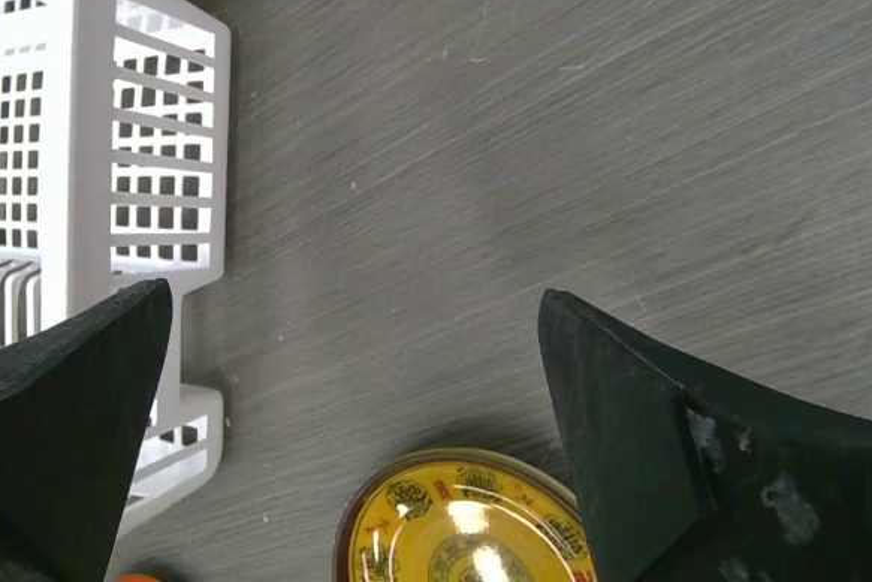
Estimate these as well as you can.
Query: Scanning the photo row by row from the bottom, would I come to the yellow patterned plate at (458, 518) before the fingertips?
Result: yes
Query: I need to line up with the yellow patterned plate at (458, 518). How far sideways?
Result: 50 millimetres to the right
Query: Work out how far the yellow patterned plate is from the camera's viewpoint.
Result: 314 millimetres
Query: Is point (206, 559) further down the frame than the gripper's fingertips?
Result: yes
